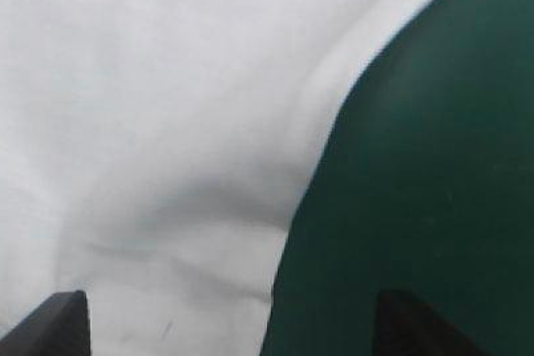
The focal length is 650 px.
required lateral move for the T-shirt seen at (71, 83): left
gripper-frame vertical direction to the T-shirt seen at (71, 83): up
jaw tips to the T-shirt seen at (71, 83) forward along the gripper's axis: 7 centimetres
